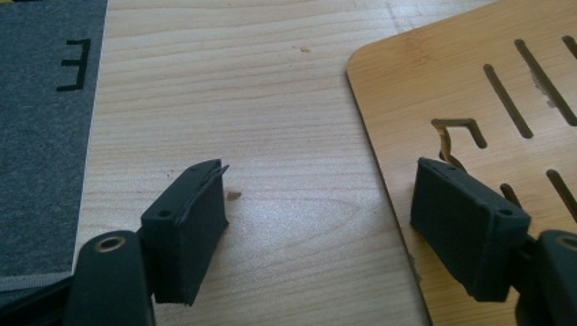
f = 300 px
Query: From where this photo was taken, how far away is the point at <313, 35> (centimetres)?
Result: 14.9 centimetres.
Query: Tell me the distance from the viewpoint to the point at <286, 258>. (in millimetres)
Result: About 104 millimetres.
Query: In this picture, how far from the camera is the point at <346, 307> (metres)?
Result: It's roughly 0.099 metres from the lens.
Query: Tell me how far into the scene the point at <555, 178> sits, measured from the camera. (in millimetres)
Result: Somewhere near 101 millimetres.
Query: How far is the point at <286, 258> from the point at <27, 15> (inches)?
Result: Best guess: 51.8 inches.
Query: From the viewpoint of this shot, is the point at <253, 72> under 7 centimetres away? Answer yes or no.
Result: no
